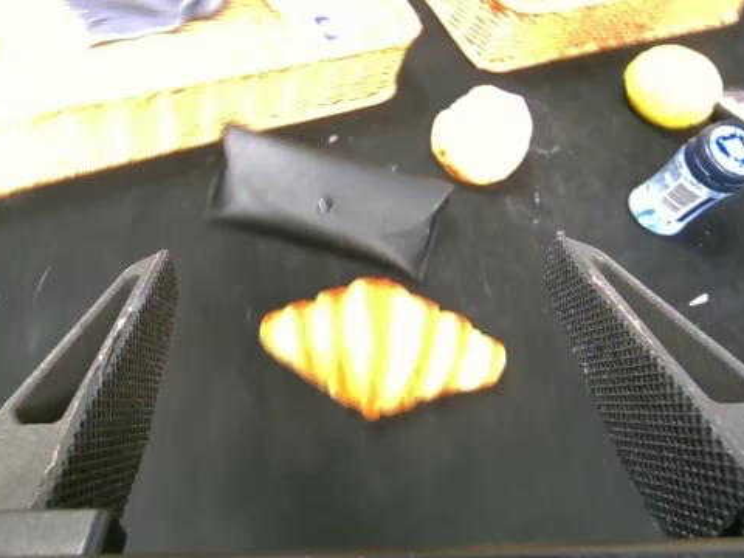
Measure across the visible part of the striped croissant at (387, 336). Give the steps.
Real span ≈ 7.9 cm
Opposite edges: (348, 406), (412, 294)
Apparent span = √((412 - 348)² + (406 - 294)²) = 129 px
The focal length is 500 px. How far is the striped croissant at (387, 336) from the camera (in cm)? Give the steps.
Depth = focal length · real span / apparent span = 500 · 7.9 / 129 = 30.6 cm
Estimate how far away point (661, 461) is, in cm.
8.3
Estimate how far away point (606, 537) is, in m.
0.298
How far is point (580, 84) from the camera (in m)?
0.498
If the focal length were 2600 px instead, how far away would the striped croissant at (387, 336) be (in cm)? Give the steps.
Depth = focal length · real span / apparent span = 2600 · 7.9 / 129 = 159.2 cm
